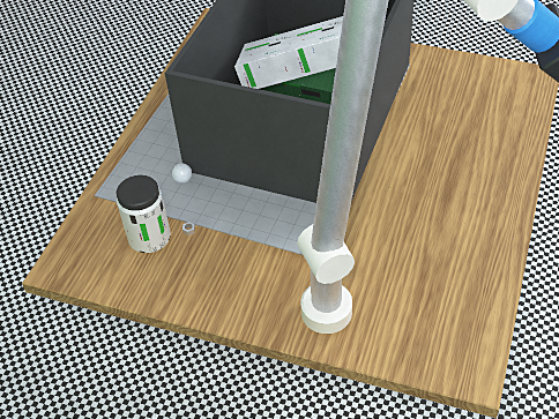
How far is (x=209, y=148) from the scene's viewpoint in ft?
4.60

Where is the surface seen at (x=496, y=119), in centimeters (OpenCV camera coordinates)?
(39.5, -16.4, 152.2)

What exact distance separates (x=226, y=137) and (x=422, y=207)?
0.34m

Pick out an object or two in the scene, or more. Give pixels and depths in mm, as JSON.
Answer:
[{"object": "box", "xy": [290, 54], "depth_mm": 1431}, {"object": "jar", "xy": [143, 214], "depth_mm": 1283}]

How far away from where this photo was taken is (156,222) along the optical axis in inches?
51.57

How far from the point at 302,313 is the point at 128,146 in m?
0.49

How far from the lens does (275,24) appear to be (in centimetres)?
167.2

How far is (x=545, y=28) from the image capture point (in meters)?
1.00

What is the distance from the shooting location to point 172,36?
2.89 meters

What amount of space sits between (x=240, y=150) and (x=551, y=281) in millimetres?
1107

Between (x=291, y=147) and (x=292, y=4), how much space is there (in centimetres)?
41.7

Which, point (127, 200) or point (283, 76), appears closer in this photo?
point (127, 200)

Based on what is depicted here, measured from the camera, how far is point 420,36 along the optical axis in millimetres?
2820

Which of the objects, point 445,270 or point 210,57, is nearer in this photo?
point 445,270

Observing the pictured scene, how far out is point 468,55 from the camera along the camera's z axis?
1.64 meters

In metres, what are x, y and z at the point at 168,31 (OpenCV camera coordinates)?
(-0.385, -0.615, 2.906)

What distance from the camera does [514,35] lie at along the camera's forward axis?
1.01 m
